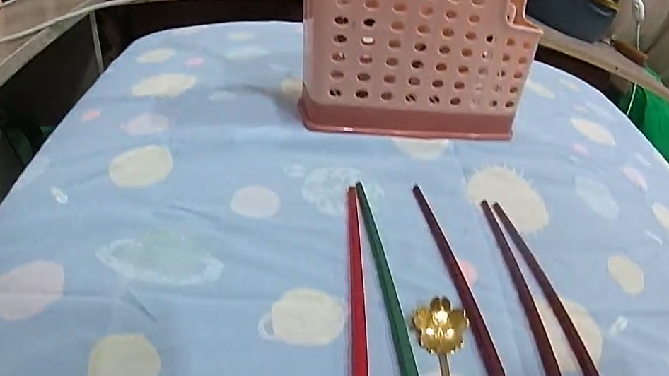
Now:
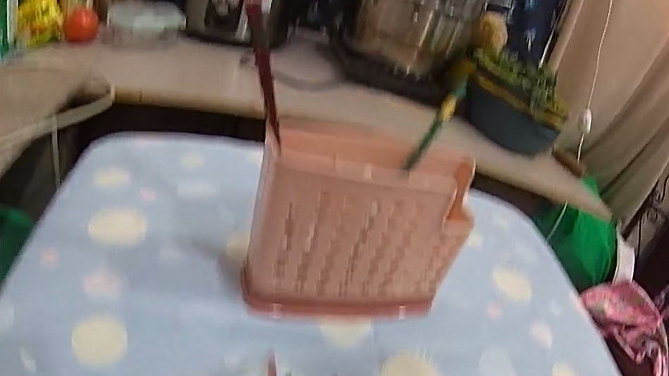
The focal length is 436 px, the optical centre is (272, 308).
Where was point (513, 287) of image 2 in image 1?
[595, 134]
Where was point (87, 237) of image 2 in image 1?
[130, 95]
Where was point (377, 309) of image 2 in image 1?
[452, 126]
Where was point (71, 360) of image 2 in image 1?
[107, 187]
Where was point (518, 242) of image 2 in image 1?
[591, 102]
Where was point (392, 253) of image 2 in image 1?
[459, 52]
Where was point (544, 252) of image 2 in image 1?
[620, 115]
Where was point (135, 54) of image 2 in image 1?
out of view
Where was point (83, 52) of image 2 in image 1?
out of view
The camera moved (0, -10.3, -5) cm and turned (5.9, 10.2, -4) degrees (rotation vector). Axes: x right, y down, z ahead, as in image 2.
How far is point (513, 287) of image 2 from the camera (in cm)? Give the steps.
Match in image 1: (595, 134)
Lens distortion: too large to triangulate
Depth ≈ 47.7 cm
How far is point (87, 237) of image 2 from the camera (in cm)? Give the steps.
Match in image 1: (130, 95)
Lens distortion: too large to triangulate
Depth ≈ 39.6 cm
